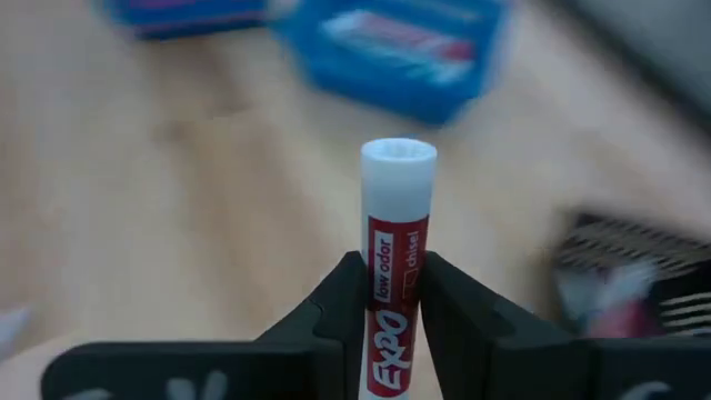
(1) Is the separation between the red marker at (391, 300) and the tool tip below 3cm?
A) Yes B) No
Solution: A
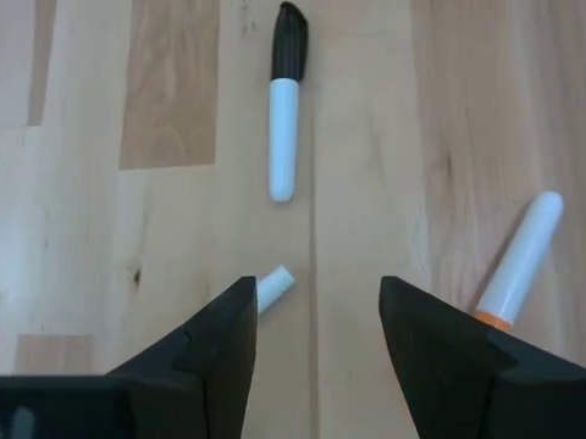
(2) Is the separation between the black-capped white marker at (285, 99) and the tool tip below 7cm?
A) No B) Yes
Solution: A
